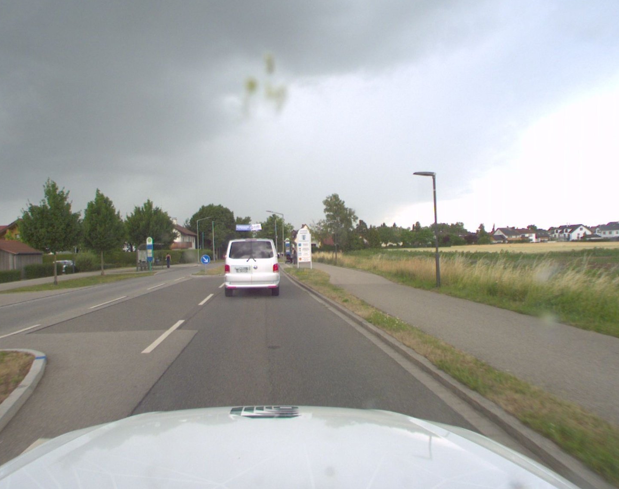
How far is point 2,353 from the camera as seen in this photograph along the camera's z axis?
558 centimetres

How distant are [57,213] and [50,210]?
2.03 feet

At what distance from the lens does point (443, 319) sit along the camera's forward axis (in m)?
9.25

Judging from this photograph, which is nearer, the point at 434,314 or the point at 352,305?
the point at 434,314

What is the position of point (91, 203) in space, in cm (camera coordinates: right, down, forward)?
(-1707, -314, 3069)

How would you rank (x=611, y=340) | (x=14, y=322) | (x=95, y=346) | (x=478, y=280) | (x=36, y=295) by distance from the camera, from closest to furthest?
(x=95, y=346)
(x=611, y=340)
(x=14, y=322)
(x=478, y=280)
(x=36, y=295)

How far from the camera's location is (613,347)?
266 inches

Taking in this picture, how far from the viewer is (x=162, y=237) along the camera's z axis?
4193 centimetres

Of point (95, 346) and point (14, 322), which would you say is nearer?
point (95, 346)

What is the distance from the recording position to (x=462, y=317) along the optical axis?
375 inches

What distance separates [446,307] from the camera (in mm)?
11079

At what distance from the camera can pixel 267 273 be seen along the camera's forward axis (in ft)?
43.9

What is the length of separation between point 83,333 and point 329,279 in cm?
1449

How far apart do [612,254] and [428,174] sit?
48439 millimetres

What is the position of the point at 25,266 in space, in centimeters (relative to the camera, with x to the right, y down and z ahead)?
(-2277, 170, 3069)

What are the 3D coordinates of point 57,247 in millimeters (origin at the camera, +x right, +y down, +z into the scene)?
(-15432, 160, 23707)

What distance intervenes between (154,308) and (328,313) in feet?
15.9

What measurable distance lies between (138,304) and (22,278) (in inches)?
1090

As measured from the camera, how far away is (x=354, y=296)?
1305 centimetres

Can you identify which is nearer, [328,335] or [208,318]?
[328,335]

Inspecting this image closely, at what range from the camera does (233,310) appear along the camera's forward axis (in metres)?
10.5

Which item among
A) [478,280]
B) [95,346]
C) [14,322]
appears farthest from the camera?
[478,280]

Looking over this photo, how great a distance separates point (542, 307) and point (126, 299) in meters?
11.7
